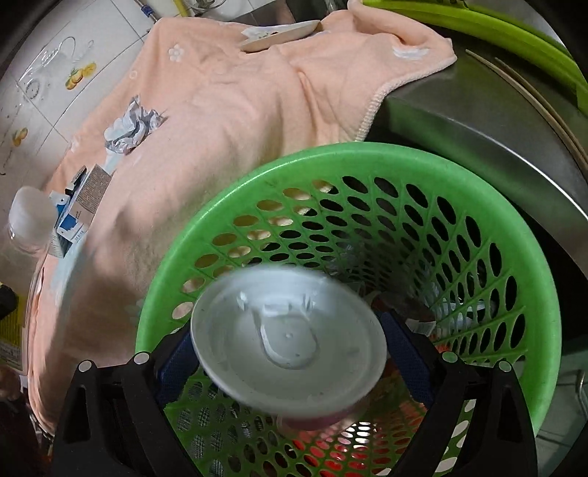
Question: what is distance of the spot at pixel (352, 126) to the camera
Use m. Roughly is fine. Digits only.
Answer: 0.14

Question: what is distance of the spot at pixel (299, 313) to the camera
Use m. Roughly is fine. Digits only.
Answer: 0.10

Question: what is distance of the spot at pixel (157, 364) to the camera
Use m. Roughly is fine. Digits only.
Answer: 0.06

Question: what is distance of the spot at pixel (257, 193) to the camera
Use m. Roughly is fine. Digits only.
Answer: 0.17

Question: what is distance of the spot at pixel (308, 281) to the camera
Use m. Roughly is fine. Digits only.
Answer: 0.10

